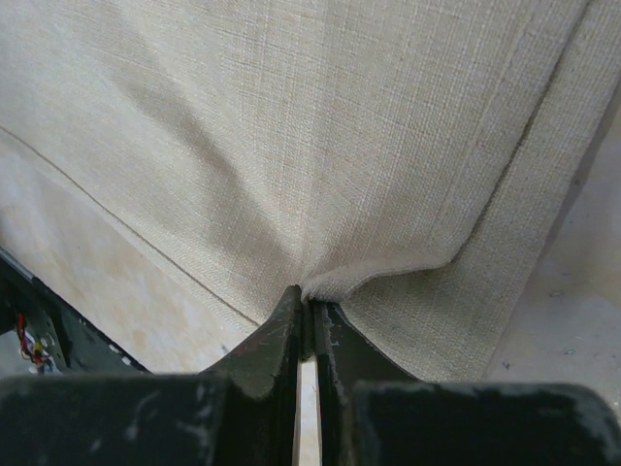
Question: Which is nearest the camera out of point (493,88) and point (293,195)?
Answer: Point (493,88).

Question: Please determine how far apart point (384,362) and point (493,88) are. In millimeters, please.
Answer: 66 mm.

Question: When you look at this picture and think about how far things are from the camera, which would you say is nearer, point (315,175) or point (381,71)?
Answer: Point (381,71).

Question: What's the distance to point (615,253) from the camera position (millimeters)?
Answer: 93 mm.

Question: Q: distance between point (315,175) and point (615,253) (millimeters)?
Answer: 85 mm.

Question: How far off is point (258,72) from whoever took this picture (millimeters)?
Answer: 138 mm.

